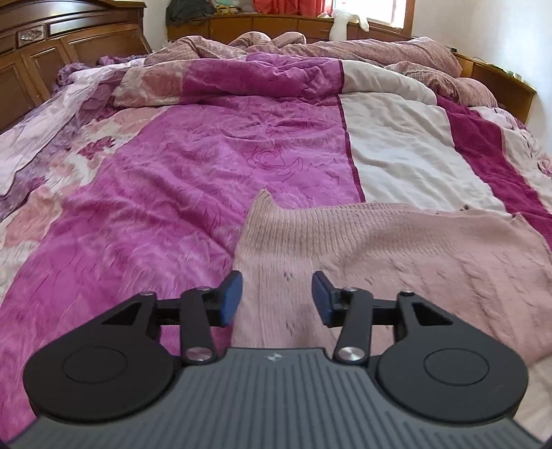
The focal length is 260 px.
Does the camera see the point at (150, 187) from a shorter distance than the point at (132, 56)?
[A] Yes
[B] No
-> [A] Yes
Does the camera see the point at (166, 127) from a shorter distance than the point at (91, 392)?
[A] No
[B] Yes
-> [A] No
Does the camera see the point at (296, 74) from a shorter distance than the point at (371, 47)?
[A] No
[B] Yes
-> [B] Yes
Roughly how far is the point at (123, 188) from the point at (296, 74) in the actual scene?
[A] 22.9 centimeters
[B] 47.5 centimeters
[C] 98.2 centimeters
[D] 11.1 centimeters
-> [B] 47.5 centimeters
